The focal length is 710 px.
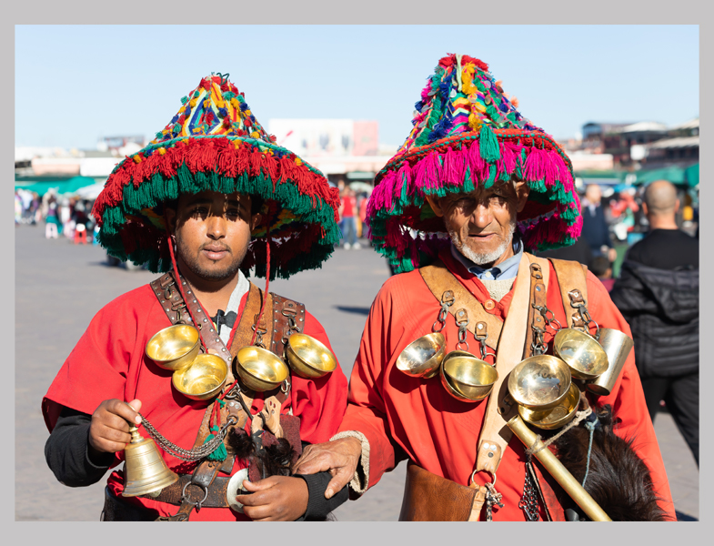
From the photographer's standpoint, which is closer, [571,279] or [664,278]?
[571,279]

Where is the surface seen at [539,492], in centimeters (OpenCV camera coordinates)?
(58, 70, 226)

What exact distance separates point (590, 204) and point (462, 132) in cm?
797

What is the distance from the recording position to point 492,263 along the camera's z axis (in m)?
2.52

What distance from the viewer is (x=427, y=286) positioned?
2516 millimetres

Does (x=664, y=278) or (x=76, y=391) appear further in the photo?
(x=664, y=278)

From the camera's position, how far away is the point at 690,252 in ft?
15.2

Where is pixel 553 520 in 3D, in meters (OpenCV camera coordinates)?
(0.62, 0.77, 2.23)

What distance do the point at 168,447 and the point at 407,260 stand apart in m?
1.14

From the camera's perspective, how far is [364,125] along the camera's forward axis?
45.3 metres

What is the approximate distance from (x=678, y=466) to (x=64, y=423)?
439 cm

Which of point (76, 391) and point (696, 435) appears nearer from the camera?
point (76, 391)

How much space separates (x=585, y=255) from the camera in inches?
245

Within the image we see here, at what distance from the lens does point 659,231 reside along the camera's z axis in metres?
4.80

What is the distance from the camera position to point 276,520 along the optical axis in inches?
82.9

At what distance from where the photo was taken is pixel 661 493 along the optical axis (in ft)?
7.64

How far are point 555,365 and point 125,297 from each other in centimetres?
143

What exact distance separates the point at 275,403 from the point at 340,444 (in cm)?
25

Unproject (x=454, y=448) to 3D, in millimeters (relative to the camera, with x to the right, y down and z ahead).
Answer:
(316, 569, 2311)

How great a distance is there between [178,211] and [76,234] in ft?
81.8

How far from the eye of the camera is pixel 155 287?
2.43 meters
